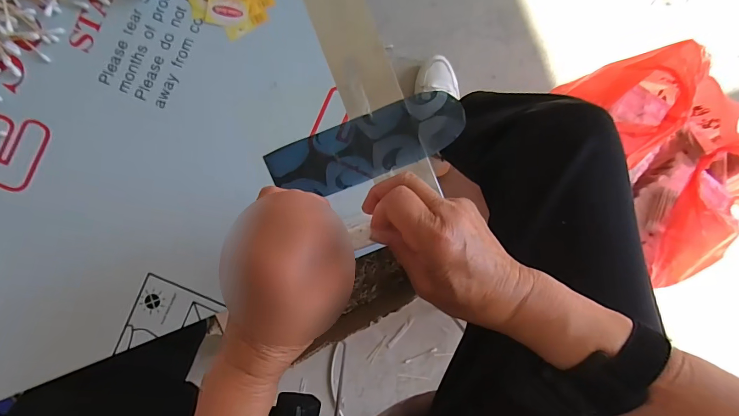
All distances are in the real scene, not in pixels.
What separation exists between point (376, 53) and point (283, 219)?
0.211 metres

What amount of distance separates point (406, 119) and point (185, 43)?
223mm

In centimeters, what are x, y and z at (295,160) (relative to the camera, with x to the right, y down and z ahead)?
(-7.1, -4.6, 35.3)

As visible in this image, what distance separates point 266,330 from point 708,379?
0.255 meters

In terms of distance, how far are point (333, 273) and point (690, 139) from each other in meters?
0.653

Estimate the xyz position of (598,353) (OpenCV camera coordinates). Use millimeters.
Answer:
(139, 88, 223)

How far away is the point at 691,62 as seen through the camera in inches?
17.27

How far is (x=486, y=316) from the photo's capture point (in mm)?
242

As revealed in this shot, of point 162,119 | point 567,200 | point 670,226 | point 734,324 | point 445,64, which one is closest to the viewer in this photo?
point 567,200

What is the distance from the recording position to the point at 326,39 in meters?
0.353

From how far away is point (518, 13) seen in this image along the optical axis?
0.832 metres

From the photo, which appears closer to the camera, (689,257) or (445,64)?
(689,257)

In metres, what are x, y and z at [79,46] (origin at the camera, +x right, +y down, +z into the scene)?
(-0.275, -0.153, 0.348)

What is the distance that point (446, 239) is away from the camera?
226 millimetres

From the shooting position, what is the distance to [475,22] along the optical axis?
0.829 meters

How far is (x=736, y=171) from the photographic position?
0.611 m

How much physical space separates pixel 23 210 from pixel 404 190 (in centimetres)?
36.3

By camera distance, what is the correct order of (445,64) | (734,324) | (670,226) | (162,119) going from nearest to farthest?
(162,119), (670,226), (445,64), (734,324)

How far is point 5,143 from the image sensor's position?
13.44 inches

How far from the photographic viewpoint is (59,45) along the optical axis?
0.345 metres

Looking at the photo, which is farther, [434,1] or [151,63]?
[434,1]

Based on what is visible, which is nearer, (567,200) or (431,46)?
(567,200)

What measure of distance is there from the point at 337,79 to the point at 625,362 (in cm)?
31.5
